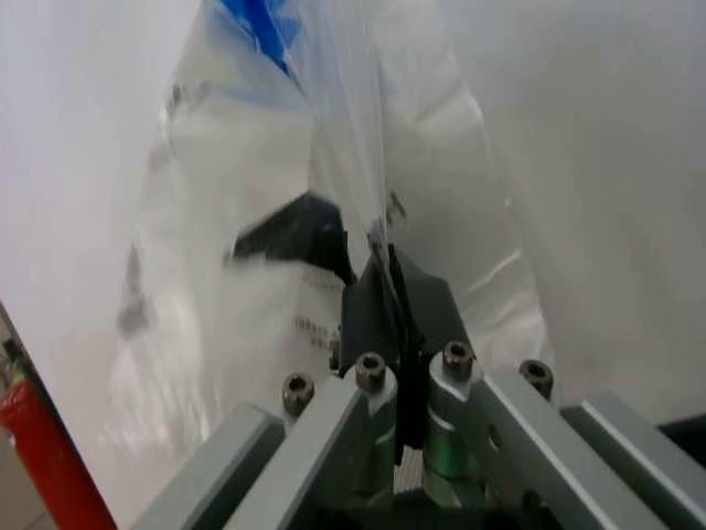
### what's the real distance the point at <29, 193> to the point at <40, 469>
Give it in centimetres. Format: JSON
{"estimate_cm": 45.8}

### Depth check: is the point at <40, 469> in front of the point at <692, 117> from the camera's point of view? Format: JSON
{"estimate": false}

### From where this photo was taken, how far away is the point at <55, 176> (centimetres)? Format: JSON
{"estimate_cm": 59.2}

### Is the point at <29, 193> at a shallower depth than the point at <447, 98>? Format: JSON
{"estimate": false}

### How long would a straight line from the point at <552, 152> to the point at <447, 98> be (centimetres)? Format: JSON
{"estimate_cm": 11.3}

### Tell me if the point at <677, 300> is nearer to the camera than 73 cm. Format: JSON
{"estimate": true}

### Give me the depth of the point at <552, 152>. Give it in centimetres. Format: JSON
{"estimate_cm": 35.8}

